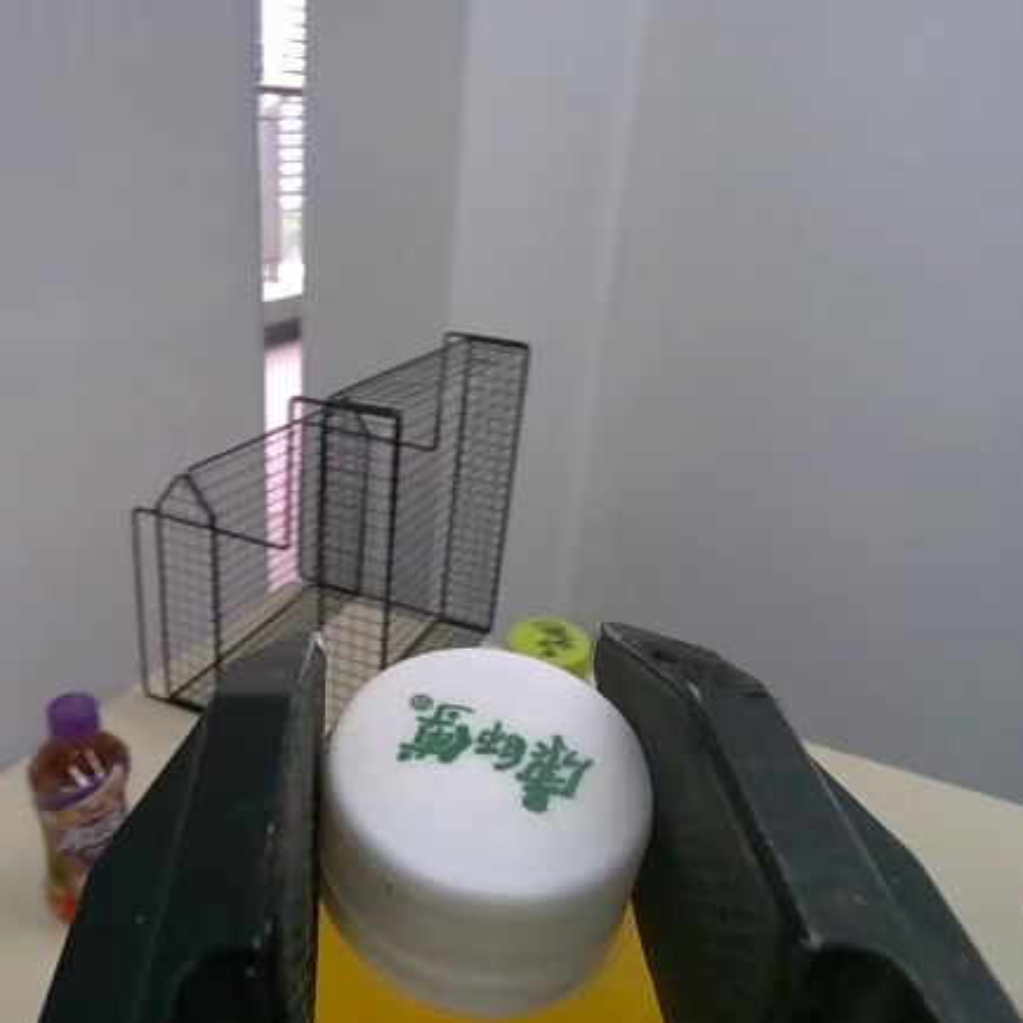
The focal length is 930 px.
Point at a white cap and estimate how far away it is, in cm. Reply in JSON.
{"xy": [484, 830], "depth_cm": 7.7}
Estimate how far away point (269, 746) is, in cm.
7.4
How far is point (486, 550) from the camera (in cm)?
96.3
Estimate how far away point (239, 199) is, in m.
0.986
